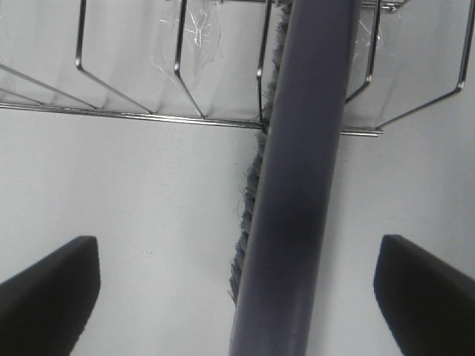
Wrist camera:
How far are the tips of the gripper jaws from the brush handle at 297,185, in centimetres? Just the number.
4.2

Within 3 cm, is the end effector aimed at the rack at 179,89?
No.

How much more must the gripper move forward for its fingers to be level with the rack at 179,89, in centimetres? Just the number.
15.6

